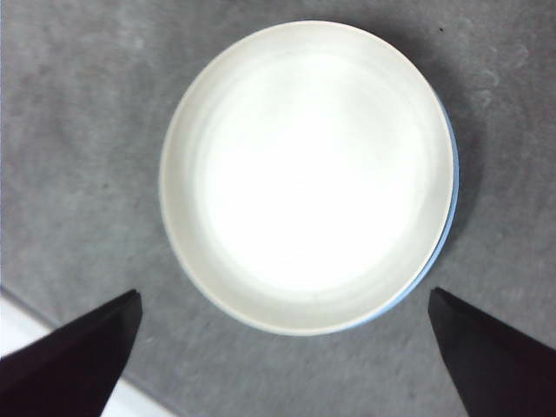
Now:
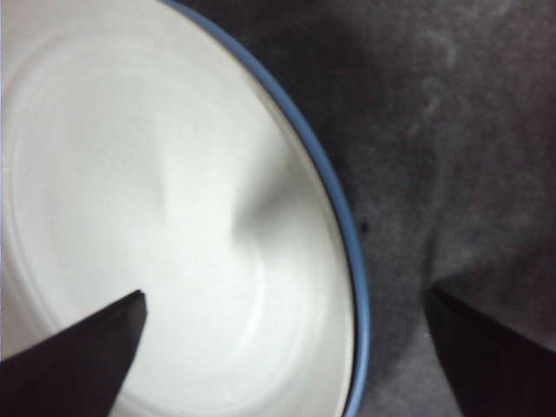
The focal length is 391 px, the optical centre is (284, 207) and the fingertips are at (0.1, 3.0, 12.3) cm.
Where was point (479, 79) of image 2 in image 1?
[509, 92]
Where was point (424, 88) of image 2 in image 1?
[483, 95]
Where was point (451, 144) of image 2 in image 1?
[494, 121]
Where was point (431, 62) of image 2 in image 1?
[486, 83]
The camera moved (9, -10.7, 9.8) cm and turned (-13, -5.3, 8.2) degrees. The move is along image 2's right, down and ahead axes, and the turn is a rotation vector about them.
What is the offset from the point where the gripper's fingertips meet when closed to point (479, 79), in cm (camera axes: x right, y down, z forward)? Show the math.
Match in image 1: (509, 92)
Lens distortion: small
With the camera's turn undone = (509, 92) rotated by (13, 5.3, -8.2) degrees = (561, -66)
Shift in y = -66 - 79 = -145 px
Pixels from centre = -66 - 207 = -273 px
Depth = (focal length * move down - pixels from centre * move ahead) / shift = (391 * (-10.7) - (-273) * 9.8) / (-145) = (-4183.7 - (-2675.4)) / (-145) = -1508.3 / (-145) = 10.4 cm
Right of the camera = (x - centre x) * depth / focal length = (479 - 284) * 10.4 / 391 = 5.2 cm
Down from the camera = (y - centre y) * depth / focal length = (79 - 207) * 10.4 / 391 = -3.4 cm
From the fingertips = (right, down, depth) - fingertips = (5.2, -3.4, 10.4) - (0.1, 3.0, 12.3) = (5.1, -6.4, -1.9) cm
If I closed now, would that point be between the fingertips? no
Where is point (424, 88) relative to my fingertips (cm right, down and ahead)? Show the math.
Match in image 1: (483, 95)
Lens distortion: small
With the camera's turn undone = (483, 95) rotated by (13, 5.3, -8.2) degrees = (528, -56)
Shift in y = -56 - 88 = -144 px
Pixels from centre = -56 - 207 = -263 px
Depth = (focal length * move down - pixels from centre * move ahead) / shift = (391 * (-10.7) - (-263) * 9.8) / (-144) = (-4183.7 - (-2577.4)) / (-144) = -1606.3 / (-144) = 11.2 cm
Right of the camera = (x - centre x) * depth / focal length = (424 - 284) * 11.2 / 391 = 4.0 cm
Down from the camera = (y - centre y) * depth / focal length = (88 - 207) * 11.2 / 391 = -3.4 cm
From the fingertips = (right, down, depth) - fingertips = (4.0, -3.4, 11.2) - (0.1, 3.0, 12.3) = (3.9, -6.4, -1.1) cm
If I closed now, would that point be between the fingertips? no
